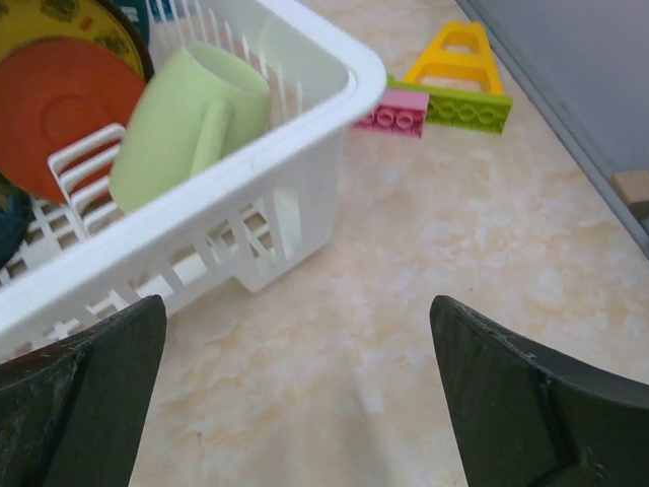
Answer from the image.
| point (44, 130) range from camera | 12 inches. |
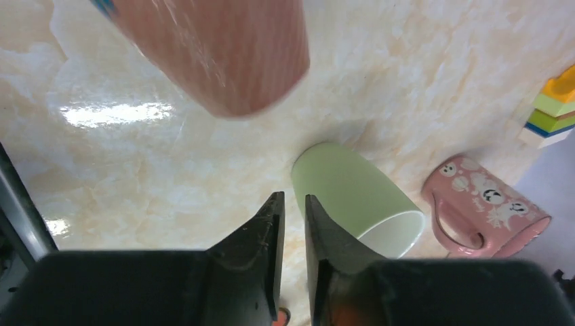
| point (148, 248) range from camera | 10 inches. |
